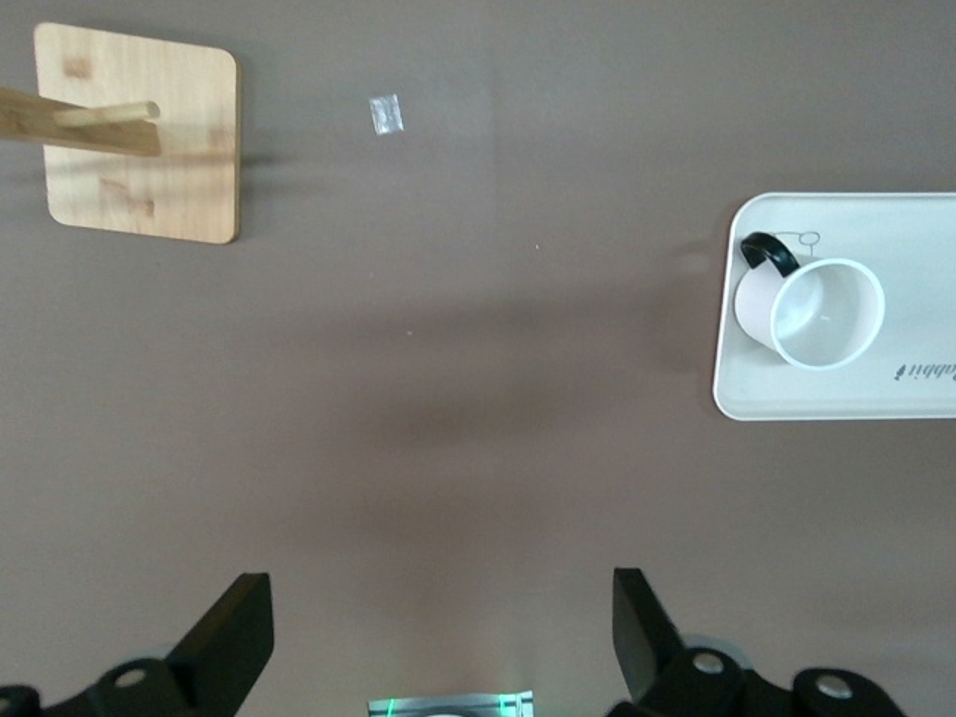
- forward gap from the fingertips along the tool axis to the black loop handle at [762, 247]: 32.6 cm
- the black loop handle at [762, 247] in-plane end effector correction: 24.1 cm to the right, 13.2 cm up
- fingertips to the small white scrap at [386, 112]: 7.4 cm to the left, 25.0 cm up, 35.8 cm forward
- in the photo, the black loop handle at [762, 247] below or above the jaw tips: above
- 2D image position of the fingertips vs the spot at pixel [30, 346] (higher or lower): lower
